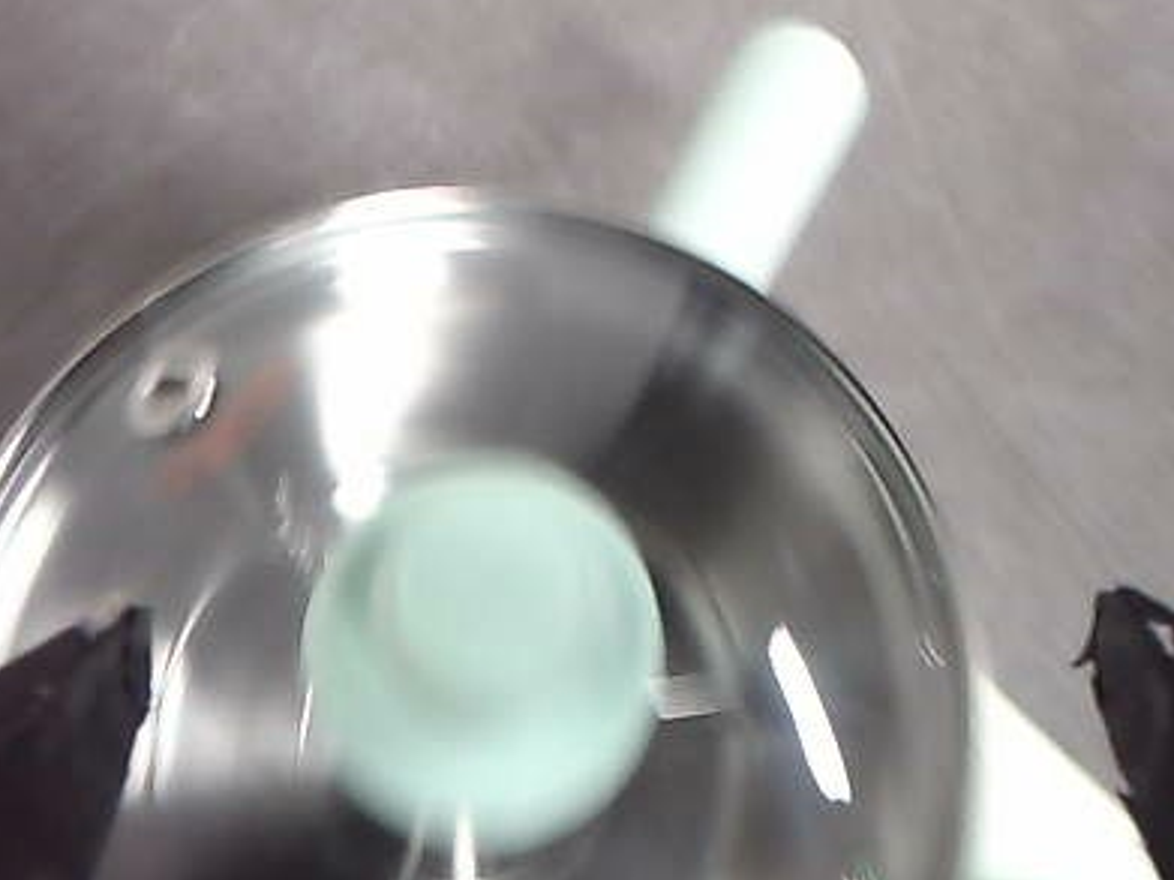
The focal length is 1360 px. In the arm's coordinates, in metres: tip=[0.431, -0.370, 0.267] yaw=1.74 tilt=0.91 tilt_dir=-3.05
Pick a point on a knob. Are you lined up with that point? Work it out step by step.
Knob: at (484, 647)
Spot straight below the gripper: (578, 799)
Offset right in the image ≈ -0.013 m
Offset up in the image ≈ 0.013 m
Image right, in the arm's axes = (cos(yaw), sin(yaw)) = (cos(1.74), sin(1.74)) = (-0.168, 0.986)
Image up, in the arm's axes = (-sin(yaw), cos(yaw)) = (-0.986, -0.168)
Move = offset right × image right + offset up × image up = -0.013 × (-0.168, 0.986) + 0.013 × (-0.986, -0.168) = (-0.011, -0.015) m
Target = tip + move = (0.431, -0.370) + (-0.011, -0.015) = (0.420, -0.385) m
Distance to move = √((-0.011)² + (-0.015)²) = 0.019 m
Lined up (within 0.02 m)? 0.019 < 0.02, so yes
